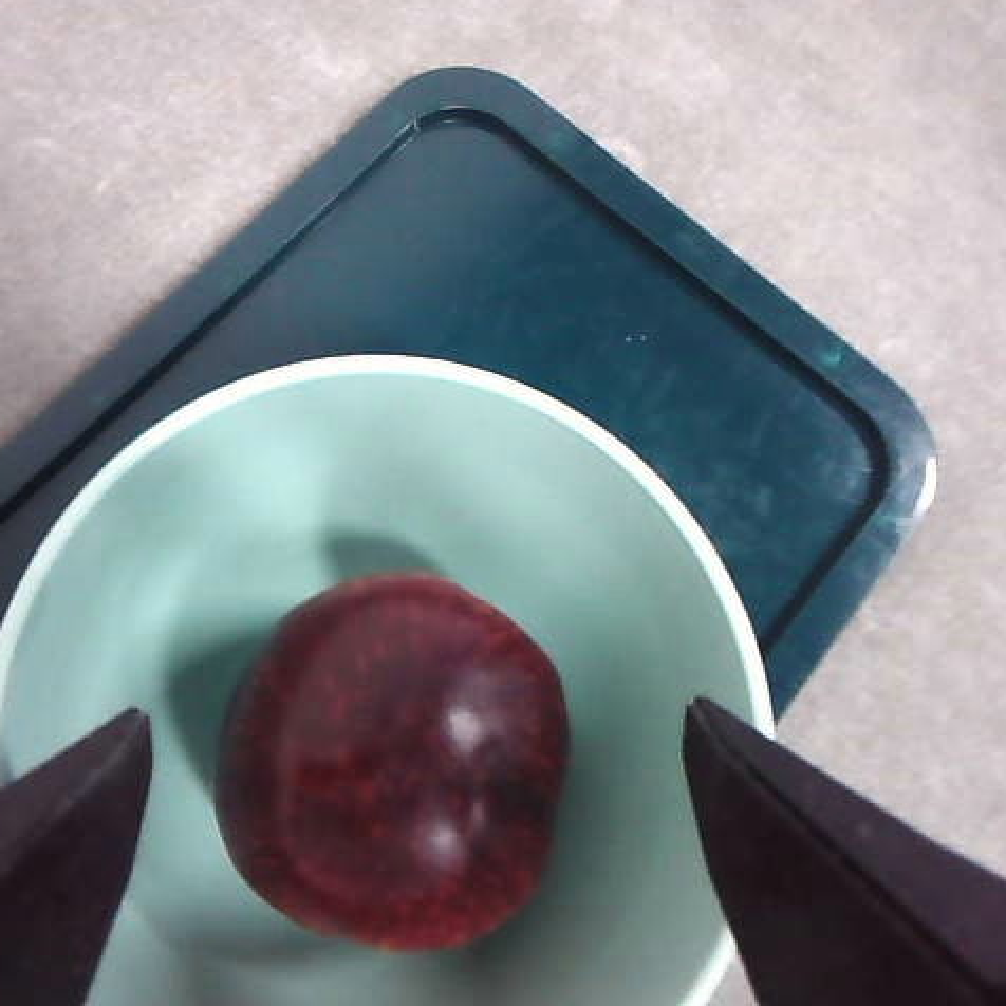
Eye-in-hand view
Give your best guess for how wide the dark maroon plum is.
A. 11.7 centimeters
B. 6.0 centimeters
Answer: B
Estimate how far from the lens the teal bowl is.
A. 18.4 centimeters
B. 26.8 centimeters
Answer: A
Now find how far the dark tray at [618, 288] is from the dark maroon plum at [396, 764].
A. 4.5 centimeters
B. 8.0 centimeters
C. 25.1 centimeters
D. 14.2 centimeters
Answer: D
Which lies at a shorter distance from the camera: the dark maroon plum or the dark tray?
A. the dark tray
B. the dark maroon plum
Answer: B
